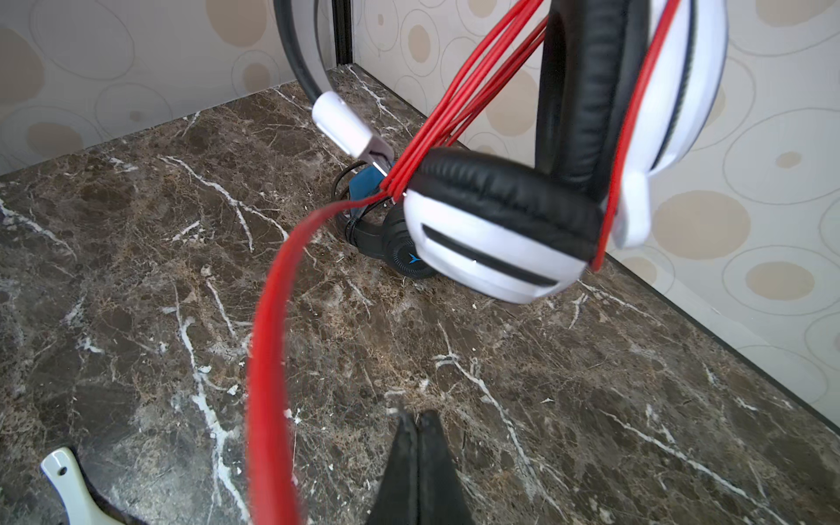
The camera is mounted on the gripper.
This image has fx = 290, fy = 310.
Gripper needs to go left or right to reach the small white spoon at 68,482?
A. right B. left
B
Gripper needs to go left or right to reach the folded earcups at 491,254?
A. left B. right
B
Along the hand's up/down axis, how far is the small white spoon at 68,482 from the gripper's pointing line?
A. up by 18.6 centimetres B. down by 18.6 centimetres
B
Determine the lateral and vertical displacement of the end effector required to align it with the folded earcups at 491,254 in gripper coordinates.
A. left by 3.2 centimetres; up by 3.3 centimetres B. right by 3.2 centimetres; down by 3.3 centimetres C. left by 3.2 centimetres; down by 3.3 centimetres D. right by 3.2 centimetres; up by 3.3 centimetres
D
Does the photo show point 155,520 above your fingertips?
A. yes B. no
B
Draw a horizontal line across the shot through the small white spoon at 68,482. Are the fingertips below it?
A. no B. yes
A
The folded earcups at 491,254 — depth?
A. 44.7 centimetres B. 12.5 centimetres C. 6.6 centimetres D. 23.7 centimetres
B
